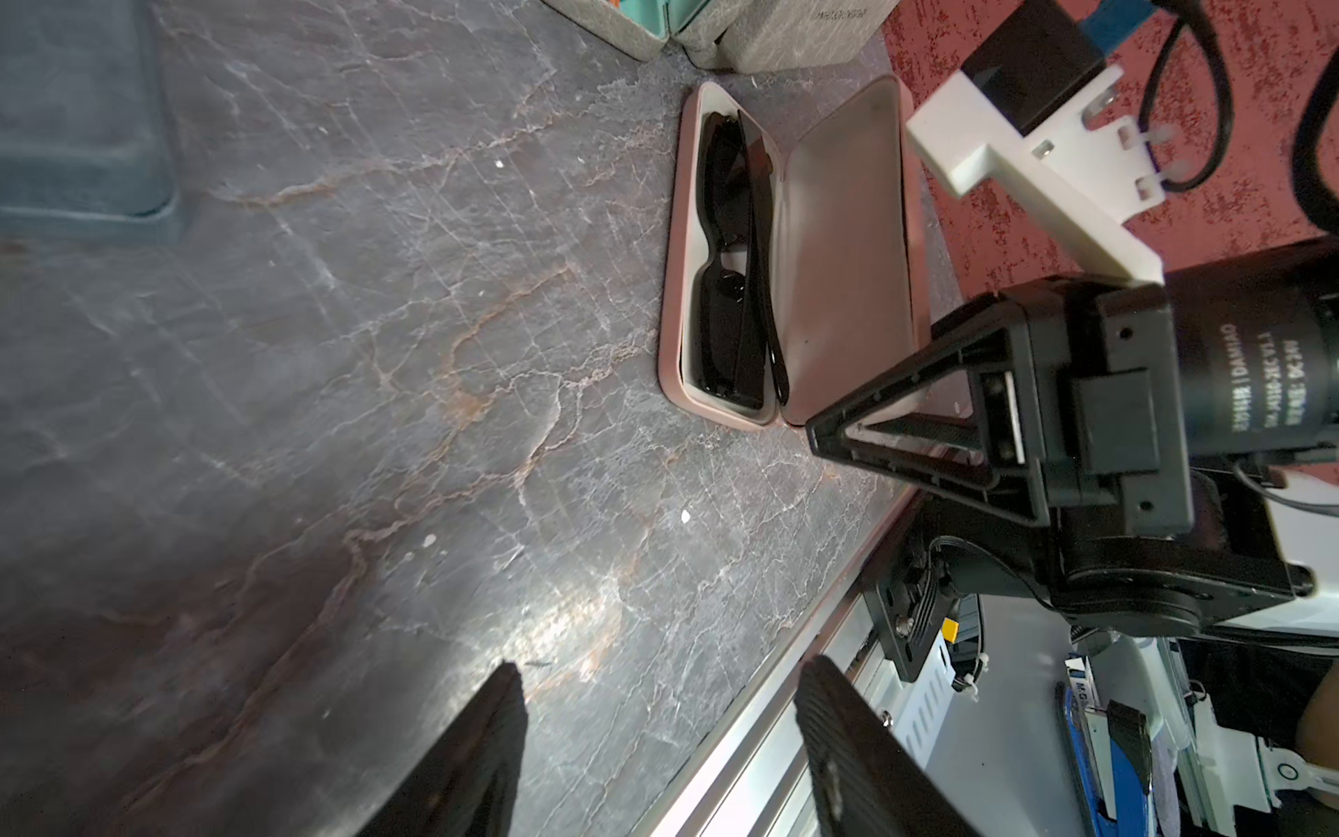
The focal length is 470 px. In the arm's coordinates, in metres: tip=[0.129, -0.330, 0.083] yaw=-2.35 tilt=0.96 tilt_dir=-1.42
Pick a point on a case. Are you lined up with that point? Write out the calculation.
Case: at (848, 228)
Going straight down, the gripper lands at: (514, 631)
Error right in the image ≈ 0.138 m
Error up in the image ≈ 0.168 m
Image right, in the arm's axes = (cos(yaw), sin(yaw)) = (cos(-2.35), sin(-2.35)) = (-0.703, -0.711)
Image up, in the arm's axes = (-sin(yaw), cos(yaw)) = (0.711, -0.703)
Move = error right × image right + error up × image up = 0.138 × (-0.703, -0.711) + 0.168 × (0.711, -0.703) = (0.022, -0.216) m
Target = tip + move = (0.129, -0.330) + (0.022, -0.216) = (0.151, -0.546) m
Distance to move = √(0.022² + (-0.216)²) = 0.217 m
Lined up (within 0.02 m)? 0.217 ≥ 0.02, so no
